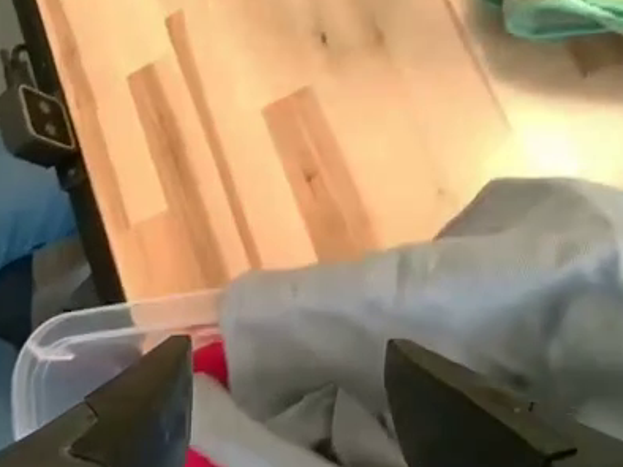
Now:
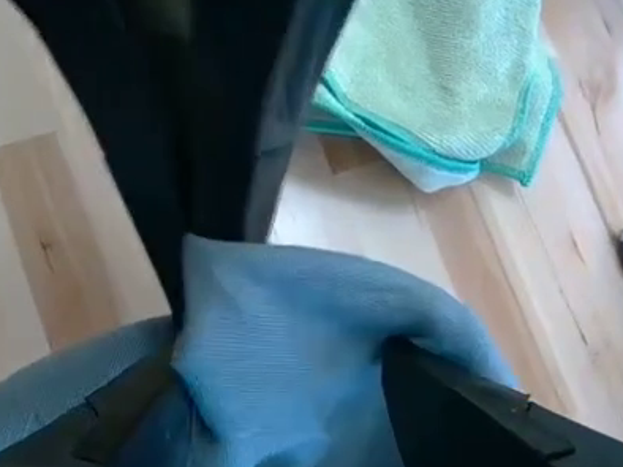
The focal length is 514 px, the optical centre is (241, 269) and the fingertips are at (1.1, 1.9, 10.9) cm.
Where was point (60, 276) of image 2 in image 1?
[322, 201]
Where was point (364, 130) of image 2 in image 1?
[615, 22]
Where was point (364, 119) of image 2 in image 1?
[614, 10]
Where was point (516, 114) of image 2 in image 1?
out of view
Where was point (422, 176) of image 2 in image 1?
out of view
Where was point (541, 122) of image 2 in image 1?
out of view
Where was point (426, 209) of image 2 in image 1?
out of view
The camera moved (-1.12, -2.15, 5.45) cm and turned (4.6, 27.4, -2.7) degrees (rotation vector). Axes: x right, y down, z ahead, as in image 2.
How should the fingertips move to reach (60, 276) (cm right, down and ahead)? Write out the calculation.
In image 1: (322, 201)
Lens distortion: small
Corrected for the turn = (322, 201) rotated by (-4.6, -27.4, 2.7) degrees = (72, 240)
Shift in y = 240 - 276 = -36 px
Pixels from centre = 240 - 269 = -29 px
Depth = (focal length × move down - pixels from centre × move ahead) / shift = (514 × (-2.15) - (-29) × 5.45) / (-36) = (-1105.1 - (-158.05)) / (-36) = -947.05 / (-36) = 26.3 cm
Right of the camera = (x - centre x) × depth / focal length = (60 - 241) × 26.3 / 514 = -9.3 cm
Down from the camera = (y - centre y) × depth / focal length = (276 - 269) × 26.3 / 514 = 0.4 cm
Offset = (right, down, depth) - fingertips = (-9.3, 0.4, 26.3) - (1.1, 1.9, 10.9) = (-10.4, -1.5, 15.4) cm
Between the fingers? no
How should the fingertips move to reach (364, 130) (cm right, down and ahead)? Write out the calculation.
In image 1: (615, 22)
Lens distortion: too large to triangulate
Depth ≈ 25.1 cm
Right of the camera = (x - centre x) × depth / focal length = (364 - 241) × 25.1 / 514 = 6.0 cm
Down from the camera = (y - centre y) × depth / focal length = (130 - 269) × 25.1 / 514 = -6.8 cm
Offset = (right, down, depth) - fingertips = (6.0, -6.8, 25.1) - (1.1, 1.9, 10.9) = (4.9, -8.7, 14.2) cm
Between the fingers? no
